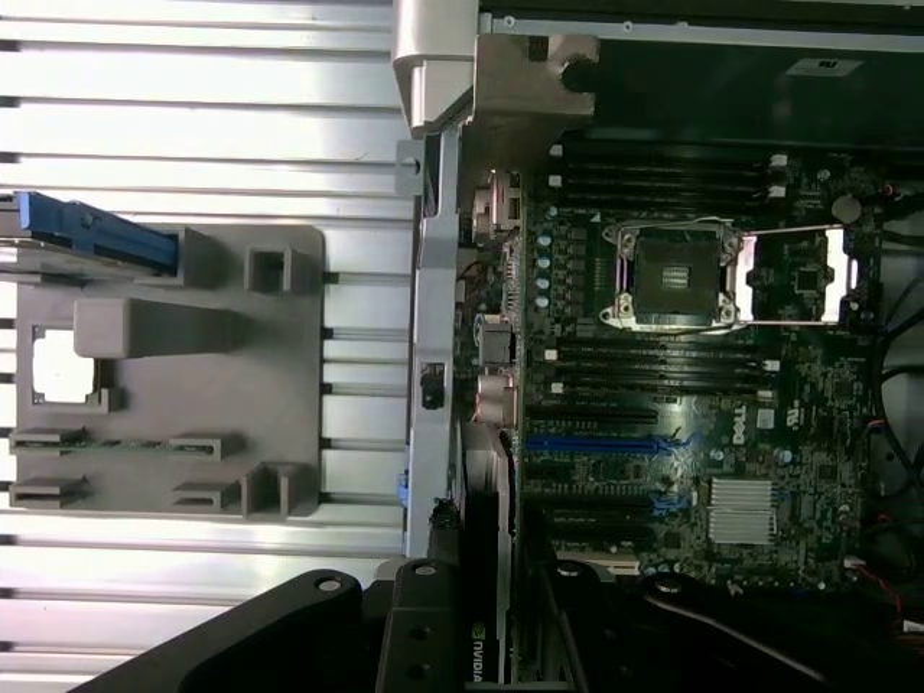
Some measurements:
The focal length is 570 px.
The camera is 16.0in above the table.
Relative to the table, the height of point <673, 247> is 0.7in.
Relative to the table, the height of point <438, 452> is 6.6in.
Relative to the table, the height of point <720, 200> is 0.7in.
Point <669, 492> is 0.6in above the table.
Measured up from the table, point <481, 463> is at 10.4in.
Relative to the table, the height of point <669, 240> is 0.7in.
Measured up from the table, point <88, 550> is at 0.0in.
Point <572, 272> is 0.8in above the table.
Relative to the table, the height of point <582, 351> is 0.7in.
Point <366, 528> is 0.0in above the table.
